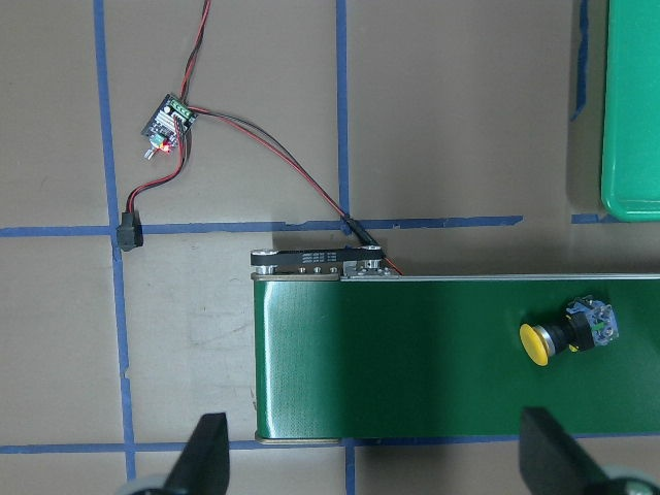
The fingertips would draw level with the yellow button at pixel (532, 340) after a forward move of 26.6 centimetres.
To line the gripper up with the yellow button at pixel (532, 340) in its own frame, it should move 16.5 centimetres to the right and 5.5 centimetres down.
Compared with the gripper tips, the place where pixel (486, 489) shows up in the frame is lower.
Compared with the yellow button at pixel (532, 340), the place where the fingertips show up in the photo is lower.
